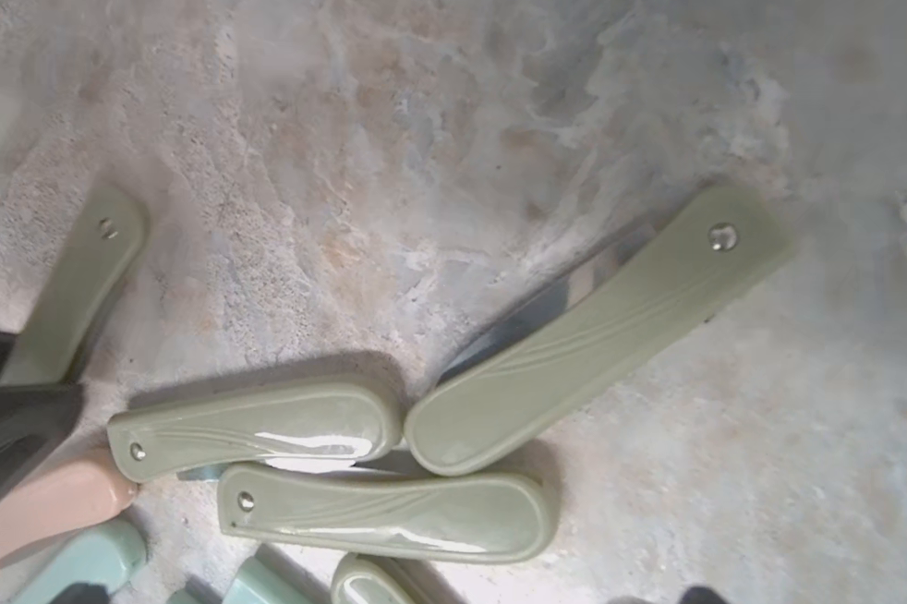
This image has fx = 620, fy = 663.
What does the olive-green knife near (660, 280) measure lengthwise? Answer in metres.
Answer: About 0.103 metres
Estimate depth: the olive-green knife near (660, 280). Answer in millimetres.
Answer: About 144 millimetres
